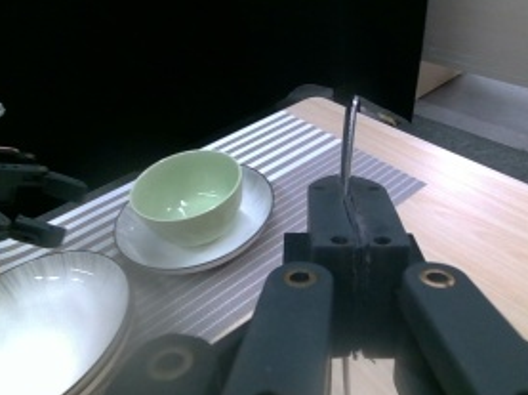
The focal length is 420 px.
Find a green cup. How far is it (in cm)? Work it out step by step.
Position in the image: (187, 189)
Edges: (130, 197), (241, 197)
Size in the image = 241 − 130 = 111 px
Physical size ≈ 11.9 cm
Distance = focal length × physical size ÷ size in the image = 420 × 11.9 ÷ 111 = 45.0 cm
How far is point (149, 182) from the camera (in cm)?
46.9
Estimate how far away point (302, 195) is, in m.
0.52
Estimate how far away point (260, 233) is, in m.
0.44
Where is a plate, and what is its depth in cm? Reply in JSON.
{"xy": [151, 250], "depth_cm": 45.8}
